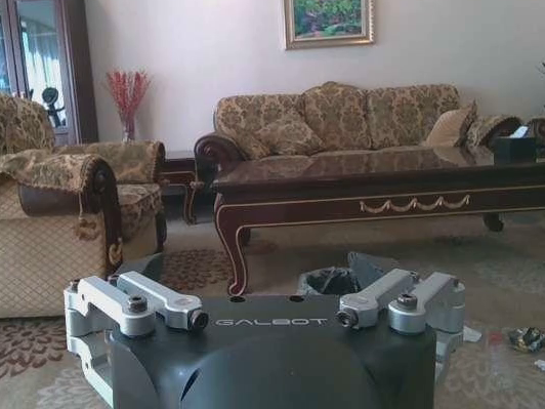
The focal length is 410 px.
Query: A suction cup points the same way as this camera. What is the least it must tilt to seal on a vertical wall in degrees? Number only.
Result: 12
